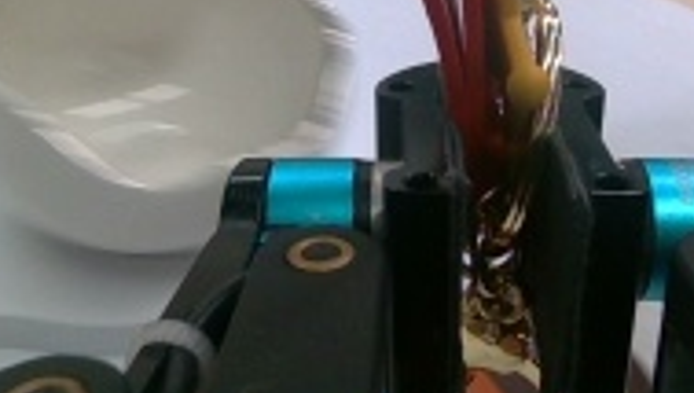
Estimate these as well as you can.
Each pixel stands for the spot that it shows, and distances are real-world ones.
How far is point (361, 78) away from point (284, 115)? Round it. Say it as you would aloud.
Fourteen centimetres.
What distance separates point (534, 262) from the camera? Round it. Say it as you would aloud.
Nine centimetres.
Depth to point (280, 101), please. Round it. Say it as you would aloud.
Thirty-two centimetres.
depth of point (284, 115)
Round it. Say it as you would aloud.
Thirty-two centimetres.
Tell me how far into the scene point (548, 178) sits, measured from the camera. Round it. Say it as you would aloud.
Nine centimetres.
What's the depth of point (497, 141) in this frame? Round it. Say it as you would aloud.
Nine centimetres.
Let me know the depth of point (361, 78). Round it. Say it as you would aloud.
Forty-five centimetres.
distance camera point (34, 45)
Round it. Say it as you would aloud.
Twenty-nine centimetres.
